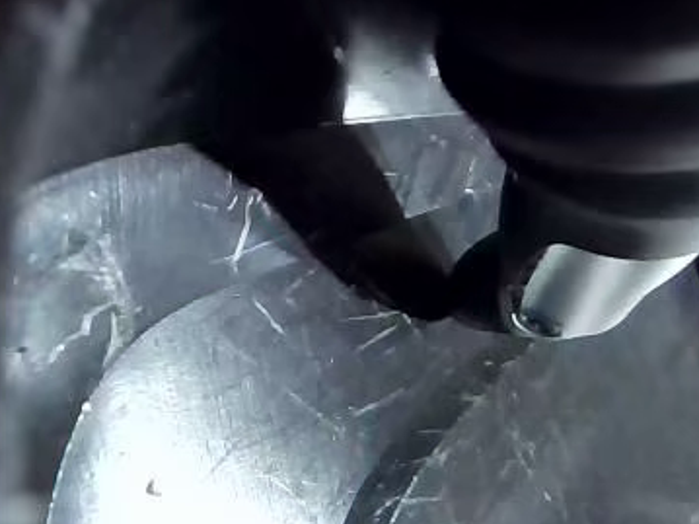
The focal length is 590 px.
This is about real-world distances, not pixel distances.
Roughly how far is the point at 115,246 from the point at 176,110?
2.2cm

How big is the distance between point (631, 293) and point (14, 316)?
7.5cm

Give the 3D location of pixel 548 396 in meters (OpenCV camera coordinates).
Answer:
(0.041, 0.028, 0.126)

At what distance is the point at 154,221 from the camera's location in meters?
0.09

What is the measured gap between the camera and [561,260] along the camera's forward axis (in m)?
0.07

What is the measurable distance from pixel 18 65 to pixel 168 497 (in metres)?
0.06

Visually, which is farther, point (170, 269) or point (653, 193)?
point (170, 269)

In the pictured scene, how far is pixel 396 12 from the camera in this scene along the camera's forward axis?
2.65 inches

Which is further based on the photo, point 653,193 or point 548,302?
point 548,302

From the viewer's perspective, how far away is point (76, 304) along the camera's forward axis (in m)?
0.08

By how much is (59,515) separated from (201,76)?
61 millimetres

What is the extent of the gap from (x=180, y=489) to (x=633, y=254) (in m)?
0.06

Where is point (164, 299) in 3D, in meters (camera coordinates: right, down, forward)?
(-0.028, 0.006, 0.086)

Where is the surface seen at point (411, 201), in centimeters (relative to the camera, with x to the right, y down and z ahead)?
(1.1, -1.1, 10.8)

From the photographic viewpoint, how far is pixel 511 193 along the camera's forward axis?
71 mm

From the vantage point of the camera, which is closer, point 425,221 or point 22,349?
point 22,349

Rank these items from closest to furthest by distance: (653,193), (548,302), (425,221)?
(653,193), (548,302), (425,221)

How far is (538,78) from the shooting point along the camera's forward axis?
0.06 meters

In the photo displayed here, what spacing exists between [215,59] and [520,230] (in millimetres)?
46

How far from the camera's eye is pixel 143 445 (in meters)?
0.08

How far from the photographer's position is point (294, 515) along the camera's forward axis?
0.282ft

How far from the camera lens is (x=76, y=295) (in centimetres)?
7.8

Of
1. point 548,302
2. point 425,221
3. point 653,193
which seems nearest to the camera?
point 653,193
